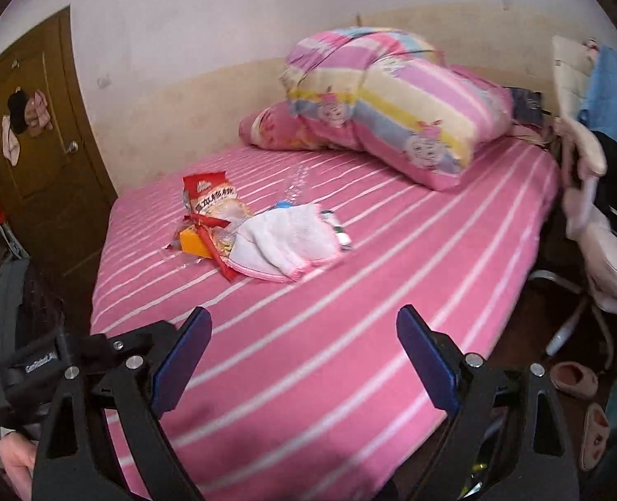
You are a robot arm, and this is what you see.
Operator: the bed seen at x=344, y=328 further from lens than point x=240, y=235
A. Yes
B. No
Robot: B
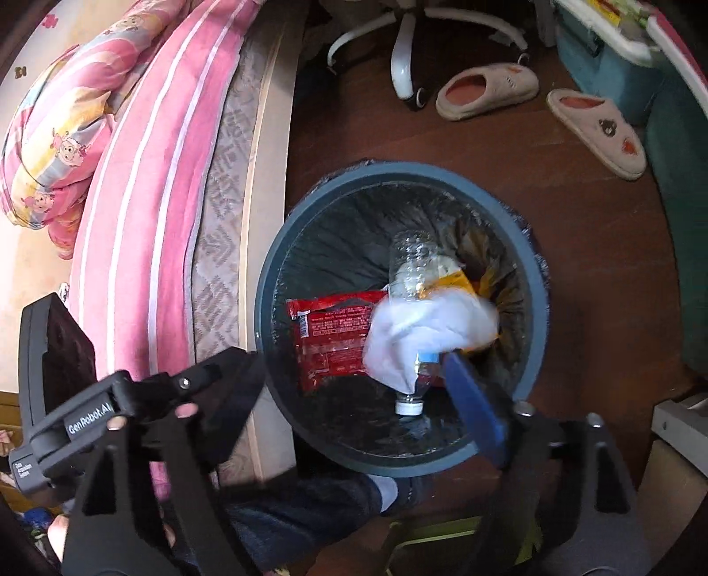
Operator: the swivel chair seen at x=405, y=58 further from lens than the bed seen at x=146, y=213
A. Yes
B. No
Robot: A
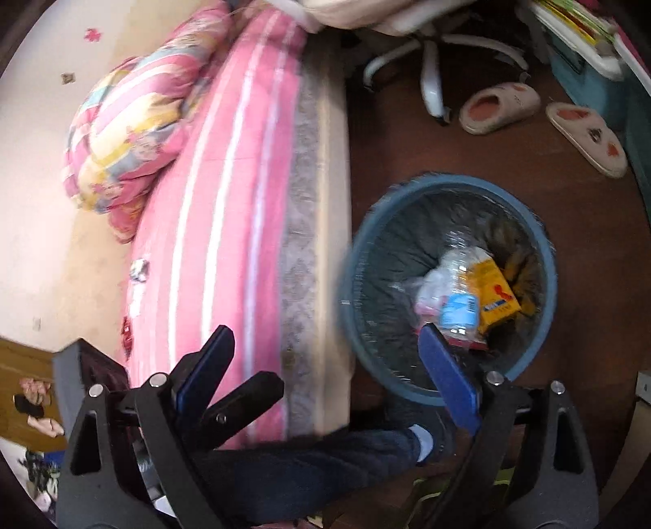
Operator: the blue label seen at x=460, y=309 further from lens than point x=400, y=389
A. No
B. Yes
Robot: B
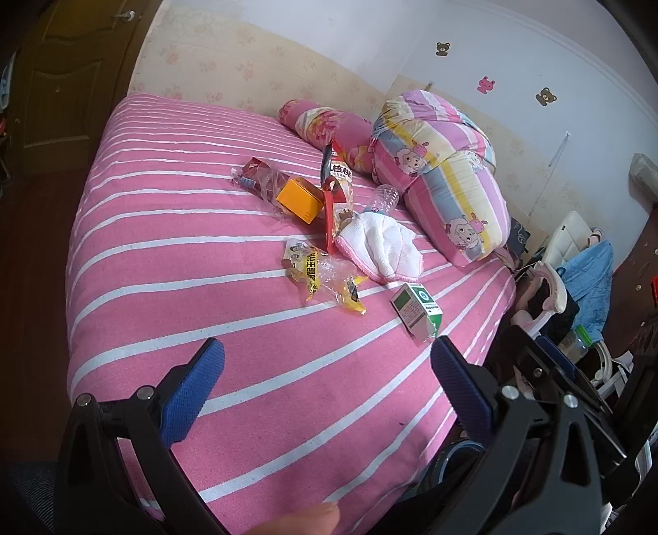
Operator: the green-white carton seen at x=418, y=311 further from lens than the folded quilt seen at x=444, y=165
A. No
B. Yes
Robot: A
